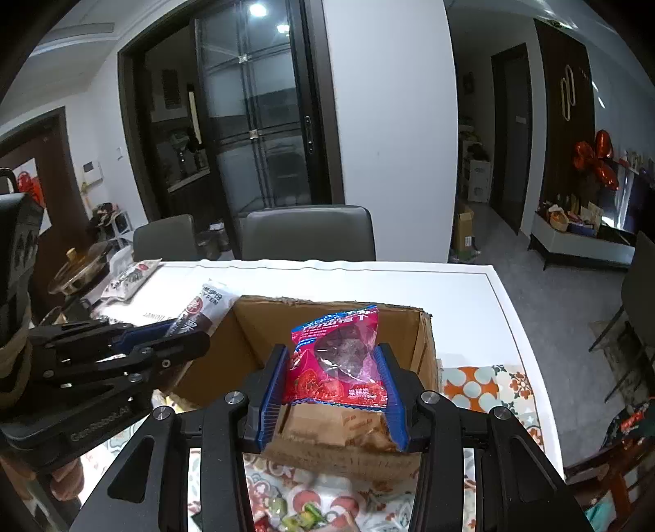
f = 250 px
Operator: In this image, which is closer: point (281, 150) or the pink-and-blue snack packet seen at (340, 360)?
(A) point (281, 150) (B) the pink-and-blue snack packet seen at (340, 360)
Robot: B
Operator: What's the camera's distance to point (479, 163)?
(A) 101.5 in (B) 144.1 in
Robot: A
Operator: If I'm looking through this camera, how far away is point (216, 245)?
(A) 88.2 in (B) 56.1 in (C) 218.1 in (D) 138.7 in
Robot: A
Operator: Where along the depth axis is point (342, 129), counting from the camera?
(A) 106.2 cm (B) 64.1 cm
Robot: A
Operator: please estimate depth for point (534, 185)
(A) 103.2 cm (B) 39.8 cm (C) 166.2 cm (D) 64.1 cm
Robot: C
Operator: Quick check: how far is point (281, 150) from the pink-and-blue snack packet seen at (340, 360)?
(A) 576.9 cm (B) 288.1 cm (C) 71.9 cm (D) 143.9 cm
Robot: D
